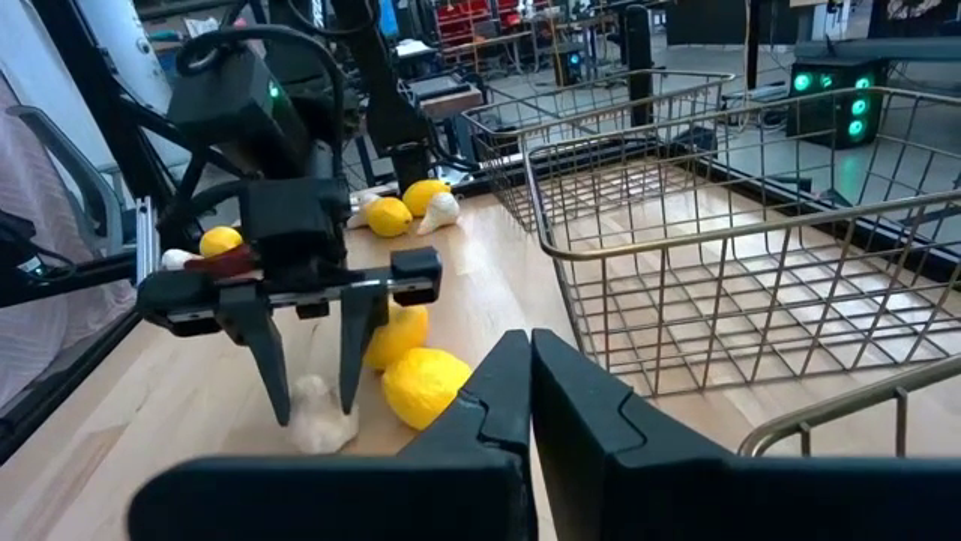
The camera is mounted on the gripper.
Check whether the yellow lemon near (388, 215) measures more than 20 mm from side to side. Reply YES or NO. YES
